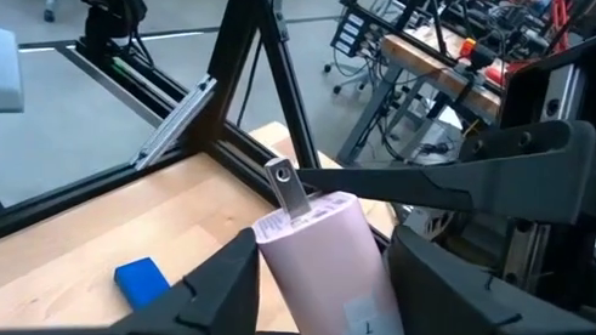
please estimate depth for the pink charger seen at (333, 291)
[A] 0.07 meters
[B] 0.09 meters
B
What is the distance between the camera and the point at (467, 279)?
[A] 0.14 meters
[B] 0.04 meters
[C] 0.25 meters
[D] 0.07 meters
D
Which one is closer to the lens, the point at (503, 78) or the point at (172, 137), in this image?
[A] the point at (503, 78)
[B] the point at (172, 137)
B
Check which of the point at (310, 205) and the point at (431, 322) is farther from the camera.
[A] the point at (310, 205)
[B] the point at (431, 322)
A
What is the depth value of the point at (7, 125)?
[A] 5.50 meters
[B] 10.32 meters
[C] 2.93 meters
[D] 1.56 meters
D
Check: the point at (68, 60) nearer than 2.8 meters to camera?
[A] No
[B] Yes
B
